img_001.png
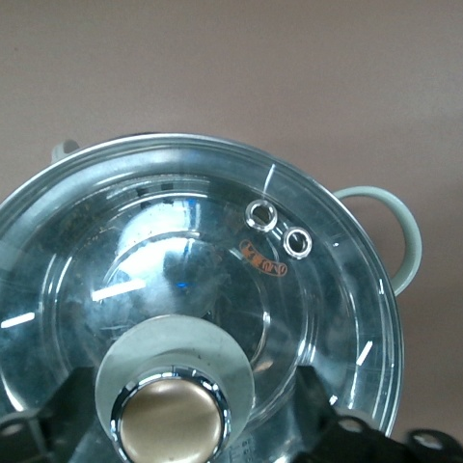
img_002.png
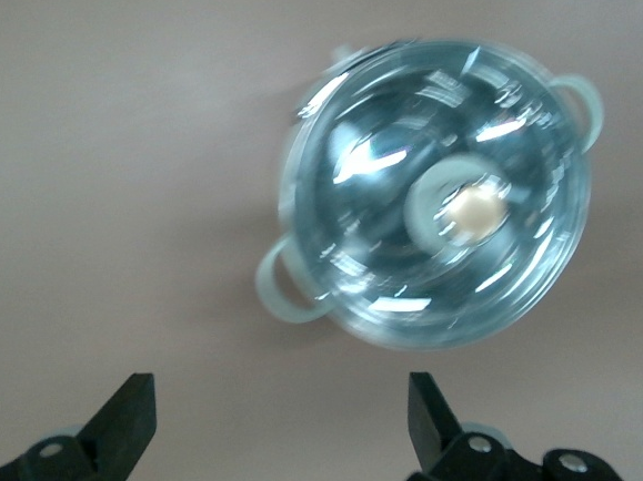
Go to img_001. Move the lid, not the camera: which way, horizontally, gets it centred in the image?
right

